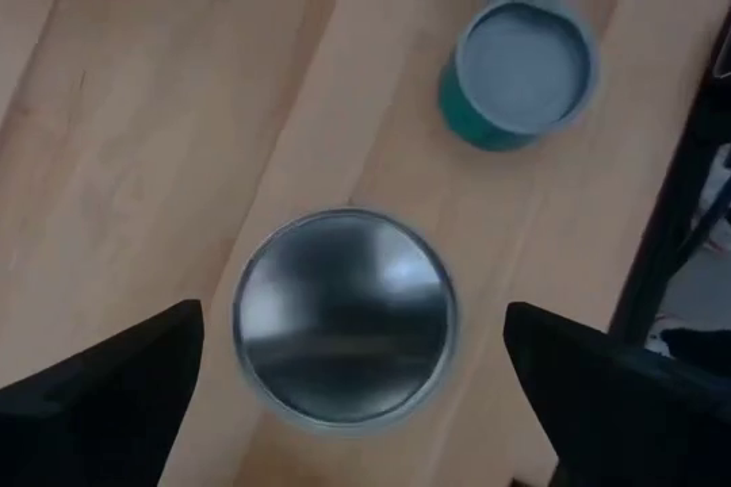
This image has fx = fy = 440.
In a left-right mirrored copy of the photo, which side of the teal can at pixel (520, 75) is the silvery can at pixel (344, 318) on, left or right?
right
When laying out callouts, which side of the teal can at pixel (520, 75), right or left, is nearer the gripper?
left
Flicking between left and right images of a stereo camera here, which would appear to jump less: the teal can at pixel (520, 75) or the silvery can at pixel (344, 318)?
the teal can
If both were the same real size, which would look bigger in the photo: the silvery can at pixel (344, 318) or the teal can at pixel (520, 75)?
the silvery can
